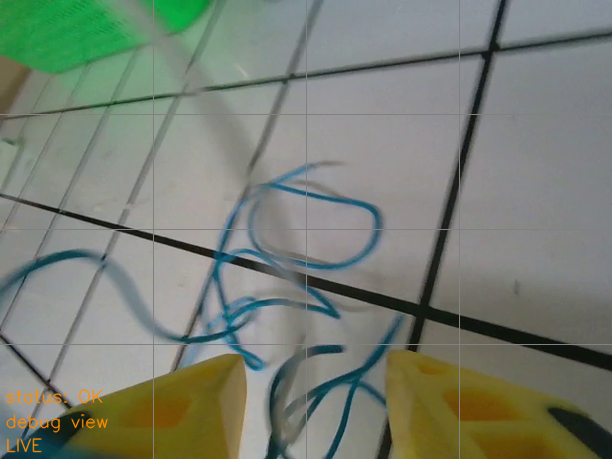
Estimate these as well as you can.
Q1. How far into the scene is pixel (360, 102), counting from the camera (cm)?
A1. 16.4 cm

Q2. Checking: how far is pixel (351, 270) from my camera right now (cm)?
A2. 13.8 cm

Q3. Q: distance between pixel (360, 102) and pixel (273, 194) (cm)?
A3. 5.6 cm

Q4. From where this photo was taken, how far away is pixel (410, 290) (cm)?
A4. 12.3 cm

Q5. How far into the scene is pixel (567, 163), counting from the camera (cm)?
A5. 11.1 cm

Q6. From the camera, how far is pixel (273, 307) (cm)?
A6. 15.1 cm

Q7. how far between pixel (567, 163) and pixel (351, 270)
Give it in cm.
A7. 7.5 cm

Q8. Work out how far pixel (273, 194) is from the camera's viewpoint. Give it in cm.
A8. 17.4 cm

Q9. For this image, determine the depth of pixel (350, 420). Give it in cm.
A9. 11.9 cm

